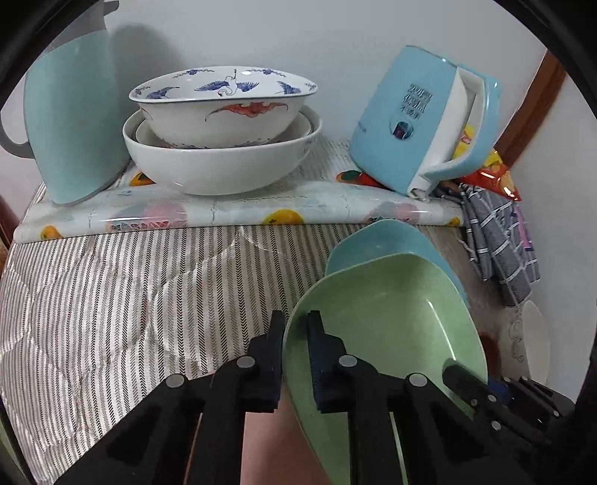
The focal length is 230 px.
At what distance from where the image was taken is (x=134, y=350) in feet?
0.42

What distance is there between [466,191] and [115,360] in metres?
0.44

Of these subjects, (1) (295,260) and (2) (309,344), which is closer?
(2) (309,344)

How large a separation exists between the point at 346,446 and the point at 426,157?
11.40 inches

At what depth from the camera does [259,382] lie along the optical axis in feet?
0.24

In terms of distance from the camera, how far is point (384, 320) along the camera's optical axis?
0.15 metres

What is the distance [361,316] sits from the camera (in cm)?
14.5

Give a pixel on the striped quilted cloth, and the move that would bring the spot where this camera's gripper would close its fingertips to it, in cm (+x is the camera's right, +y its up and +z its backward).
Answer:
(112, 299), offset (-14.7, 0.3, -0.9)

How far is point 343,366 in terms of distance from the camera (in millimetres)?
76

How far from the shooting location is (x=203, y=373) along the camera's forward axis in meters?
0.14

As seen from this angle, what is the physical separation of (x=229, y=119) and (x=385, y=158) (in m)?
0.20

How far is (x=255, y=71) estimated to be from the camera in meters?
0.21

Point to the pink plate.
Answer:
(269, 444)

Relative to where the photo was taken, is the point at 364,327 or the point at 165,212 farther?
the point at 165,212

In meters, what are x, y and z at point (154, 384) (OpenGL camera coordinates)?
(-0.098, -0.087, -0.121)

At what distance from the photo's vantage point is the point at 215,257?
18.1 cm

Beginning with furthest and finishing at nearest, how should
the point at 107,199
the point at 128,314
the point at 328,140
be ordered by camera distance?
the point at 328,140 → the point at 107,199 → the point at 128,314

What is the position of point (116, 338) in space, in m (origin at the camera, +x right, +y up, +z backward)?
(-0.135, -0.060, -0.127)

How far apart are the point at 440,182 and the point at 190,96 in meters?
0.39
